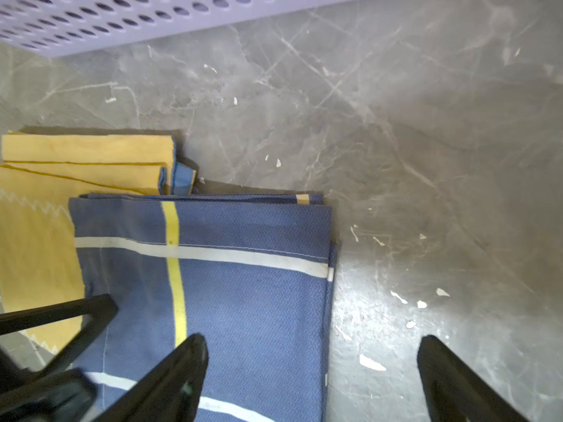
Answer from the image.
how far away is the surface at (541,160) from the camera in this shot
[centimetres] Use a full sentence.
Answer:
The surface at (541,160) is at a depth of 11 centimetres.
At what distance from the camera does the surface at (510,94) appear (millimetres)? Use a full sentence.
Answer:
Seen from the camera, the surface at (510,94) lies at a depth of 110 millimetres.
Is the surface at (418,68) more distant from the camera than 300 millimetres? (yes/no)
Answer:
No
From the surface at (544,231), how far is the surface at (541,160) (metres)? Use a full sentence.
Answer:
The distance separating the surface at (544,231) and the surface at (541,160) is roughly 0.03 metres.
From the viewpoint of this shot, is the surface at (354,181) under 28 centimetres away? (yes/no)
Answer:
Yes
